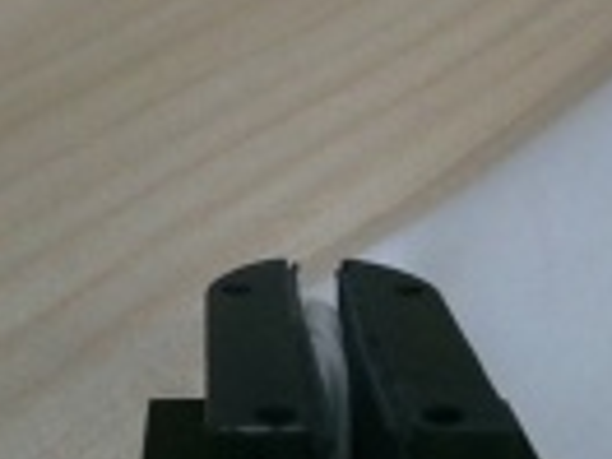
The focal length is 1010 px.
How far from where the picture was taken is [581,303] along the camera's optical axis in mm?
146

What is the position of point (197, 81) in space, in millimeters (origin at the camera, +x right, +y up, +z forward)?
(-18, 24, 163)

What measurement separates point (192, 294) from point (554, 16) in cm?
8.8

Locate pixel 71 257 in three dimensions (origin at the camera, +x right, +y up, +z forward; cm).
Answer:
(-3.4, -0.4, 14.2)

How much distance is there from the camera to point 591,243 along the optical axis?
15.6 cm

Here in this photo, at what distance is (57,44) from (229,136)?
0.032 m

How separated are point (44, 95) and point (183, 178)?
0.086 ft

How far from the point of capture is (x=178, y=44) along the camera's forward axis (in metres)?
0.167

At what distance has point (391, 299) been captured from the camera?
0.322 feet

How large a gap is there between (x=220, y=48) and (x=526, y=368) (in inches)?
2.85

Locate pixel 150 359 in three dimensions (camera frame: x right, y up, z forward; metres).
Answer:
(-0.021, -0.018, 0.136)

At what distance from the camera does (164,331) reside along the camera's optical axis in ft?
0.454

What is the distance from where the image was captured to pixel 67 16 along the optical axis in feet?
0.543

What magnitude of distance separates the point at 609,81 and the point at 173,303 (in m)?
0.088

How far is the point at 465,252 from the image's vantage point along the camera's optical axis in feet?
0.501

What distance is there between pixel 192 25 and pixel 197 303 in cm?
5.3

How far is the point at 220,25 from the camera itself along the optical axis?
0.559 ft

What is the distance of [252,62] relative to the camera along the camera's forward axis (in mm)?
168
